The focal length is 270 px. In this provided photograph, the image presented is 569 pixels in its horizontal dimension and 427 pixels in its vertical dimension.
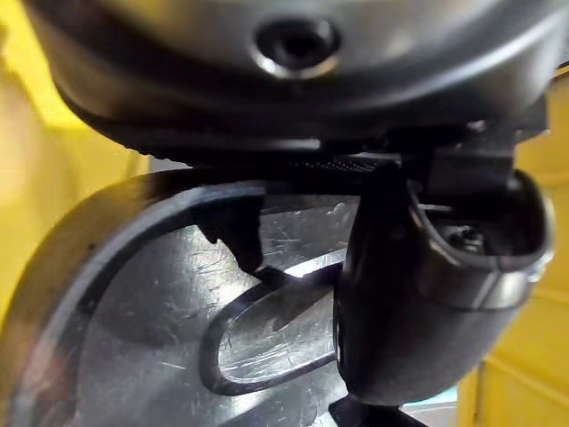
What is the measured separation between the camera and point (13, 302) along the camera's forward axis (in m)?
0.07

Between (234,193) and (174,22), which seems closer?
(174,22)

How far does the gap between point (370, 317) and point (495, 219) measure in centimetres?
3.7

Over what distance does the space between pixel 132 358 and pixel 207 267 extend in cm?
3.5

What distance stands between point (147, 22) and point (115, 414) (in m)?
0.11

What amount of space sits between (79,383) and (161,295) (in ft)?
0.09

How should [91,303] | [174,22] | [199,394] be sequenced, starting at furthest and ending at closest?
[199,394], [91,303], [174,22]

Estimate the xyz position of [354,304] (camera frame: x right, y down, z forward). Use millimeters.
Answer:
(20, 26, 74)

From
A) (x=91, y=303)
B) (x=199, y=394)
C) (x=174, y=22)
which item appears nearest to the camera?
(x=174, y=22)

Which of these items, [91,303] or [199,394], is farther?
[199,394]

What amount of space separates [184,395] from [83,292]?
6.1 cm

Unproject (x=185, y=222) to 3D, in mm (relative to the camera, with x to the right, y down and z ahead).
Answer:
(-26, 2, 71)

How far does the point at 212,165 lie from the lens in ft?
0.23

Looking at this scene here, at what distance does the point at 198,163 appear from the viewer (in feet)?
0.23

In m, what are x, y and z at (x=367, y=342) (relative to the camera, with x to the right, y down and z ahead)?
(0.023, 0.036, 0.072)

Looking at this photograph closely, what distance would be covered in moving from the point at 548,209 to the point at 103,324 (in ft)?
0.35

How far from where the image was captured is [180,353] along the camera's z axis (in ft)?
0.30

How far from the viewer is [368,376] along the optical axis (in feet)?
0.24

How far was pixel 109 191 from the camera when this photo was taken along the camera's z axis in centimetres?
7.3

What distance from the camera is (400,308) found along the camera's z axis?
59 millimetres

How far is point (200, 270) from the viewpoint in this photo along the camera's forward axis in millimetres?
86

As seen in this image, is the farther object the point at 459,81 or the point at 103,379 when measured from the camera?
the point at 103,379

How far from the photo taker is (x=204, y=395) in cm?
10.0
